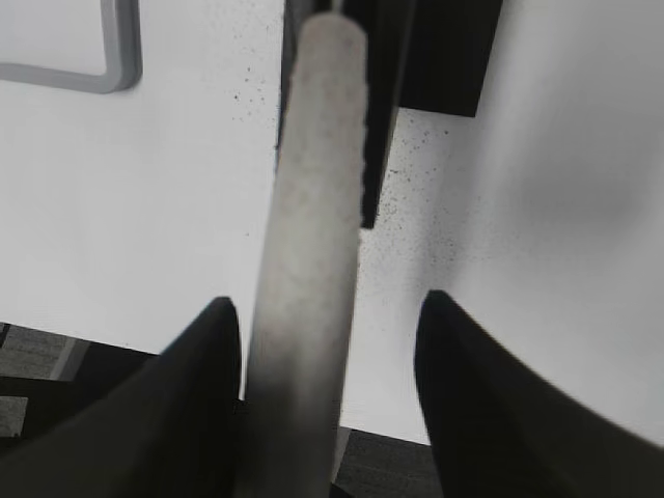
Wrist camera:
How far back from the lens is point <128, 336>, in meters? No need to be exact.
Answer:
0.29
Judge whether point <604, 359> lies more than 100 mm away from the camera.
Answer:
yes
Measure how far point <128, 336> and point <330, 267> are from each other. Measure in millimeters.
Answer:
249
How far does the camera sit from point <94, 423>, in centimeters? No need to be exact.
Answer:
7
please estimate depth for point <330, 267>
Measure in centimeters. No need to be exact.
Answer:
8
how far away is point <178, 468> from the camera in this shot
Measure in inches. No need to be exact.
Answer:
3
